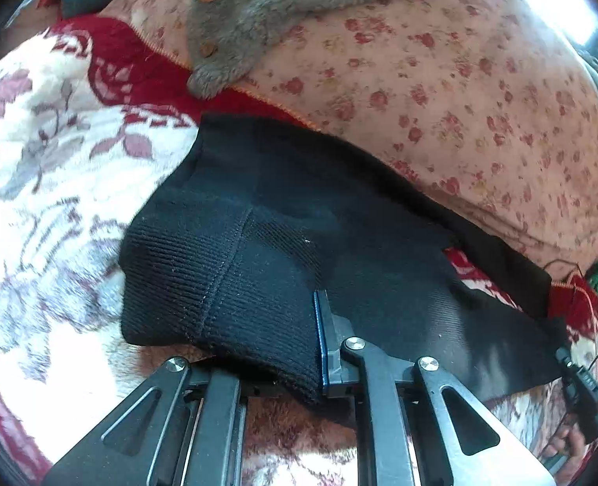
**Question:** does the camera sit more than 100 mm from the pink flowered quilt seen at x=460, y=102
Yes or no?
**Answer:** yes

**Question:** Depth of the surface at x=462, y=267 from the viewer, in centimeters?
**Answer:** About 24 cm.

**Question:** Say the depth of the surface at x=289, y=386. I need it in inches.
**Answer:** It's roughly 3 in from the lens.

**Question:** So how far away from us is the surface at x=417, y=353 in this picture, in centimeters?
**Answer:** 13 cm from the camera.

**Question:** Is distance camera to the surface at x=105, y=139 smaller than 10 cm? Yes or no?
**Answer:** no

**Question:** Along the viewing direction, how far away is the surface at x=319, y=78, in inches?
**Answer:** Maybe 10 in.

